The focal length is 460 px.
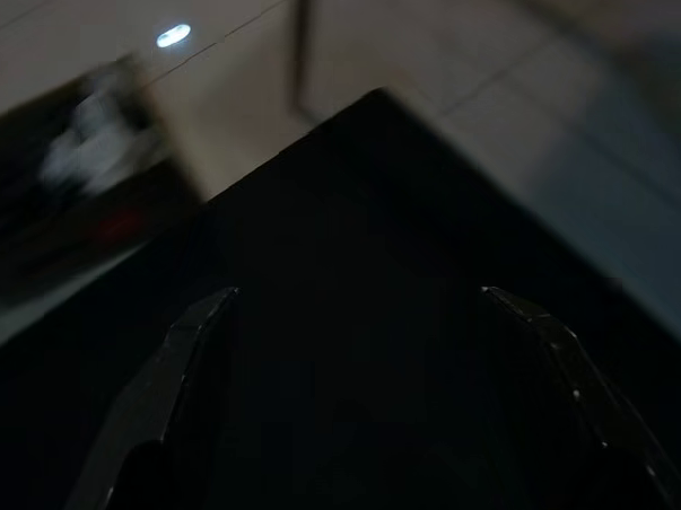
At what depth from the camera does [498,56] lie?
3.139 ft

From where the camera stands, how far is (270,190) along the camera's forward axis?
872 millimetres

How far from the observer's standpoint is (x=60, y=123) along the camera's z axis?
0.761 m

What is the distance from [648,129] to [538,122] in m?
0.194

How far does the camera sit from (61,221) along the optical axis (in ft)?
2.373

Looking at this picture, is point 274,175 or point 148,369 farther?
point 274,175

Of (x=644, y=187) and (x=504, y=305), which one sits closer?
(x=504, y=305)

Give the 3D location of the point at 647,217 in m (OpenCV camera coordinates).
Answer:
(0.524, -0.064, 0.785)

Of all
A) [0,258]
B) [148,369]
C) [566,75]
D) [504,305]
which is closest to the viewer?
[148,369]

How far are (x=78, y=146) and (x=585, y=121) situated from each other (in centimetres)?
89.0

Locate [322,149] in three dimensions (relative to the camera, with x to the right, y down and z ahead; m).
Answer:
(-0.035, -0.206, 0.902)

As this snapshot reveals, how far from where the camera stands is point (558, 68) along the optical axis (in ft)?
3.026

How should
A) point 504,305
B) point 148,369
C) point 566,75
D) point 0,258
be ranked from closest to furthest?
1. point 148,369
2. point 504,305
3. point 0,258
4. point 566,75

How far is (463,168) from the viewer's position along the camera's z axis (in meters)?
0.846

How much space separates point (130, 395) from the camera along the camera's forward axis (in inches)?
2.75

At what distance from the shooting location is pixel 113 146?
0.730 metres

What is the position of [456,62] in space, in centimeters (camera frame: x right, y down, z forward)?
(24.4, -40.3, 96.6)

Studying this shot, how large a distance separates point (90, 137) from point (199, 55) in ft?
1.459

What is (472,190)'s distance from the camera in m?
0.826

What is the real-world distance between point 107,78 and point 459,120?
65.3cm

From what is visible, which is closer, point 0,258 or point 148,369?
point 148,369

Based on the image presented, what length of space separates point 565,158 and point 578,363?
868 millimetres

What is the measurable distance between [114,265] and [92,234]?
0.092 metres
